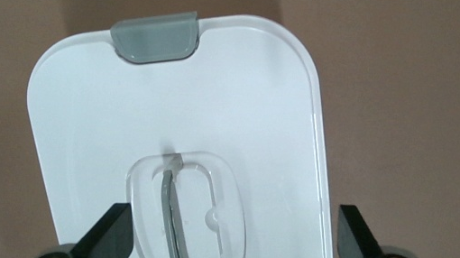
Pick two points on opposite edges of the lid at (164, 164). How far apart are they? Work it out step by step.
Real size ≈ 23.7 cm
Opposite edges: (43, 174), (324, 153)
Size in the image = √((324 - 43)² + (174 - 153)²) = 282 px
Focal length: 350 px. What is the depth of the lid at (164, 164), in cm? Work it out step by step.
Depth = focal length × real size / size in the image = 350 × 23.7 / 282 = 29.4 cm
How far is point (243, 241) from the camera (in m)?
0.298
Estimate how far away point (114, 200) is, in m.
0.296
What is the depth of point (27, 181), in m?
0.461
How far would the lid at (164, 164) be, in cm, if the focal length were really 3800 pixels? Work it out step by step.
Depth = focal length × real size / size in the image = 3800 × 23.7 / 282 = 319.4 cm
